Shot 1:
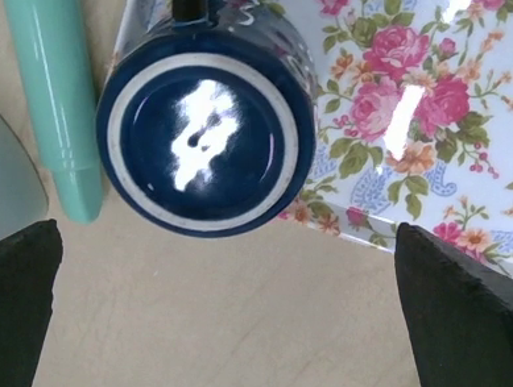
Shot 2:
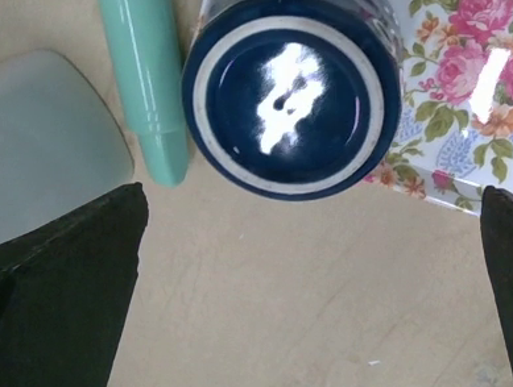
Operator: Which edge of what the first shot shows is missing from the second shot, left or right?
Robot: right
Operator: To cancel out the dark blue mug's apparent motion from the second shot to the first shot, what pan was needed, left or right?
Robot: left
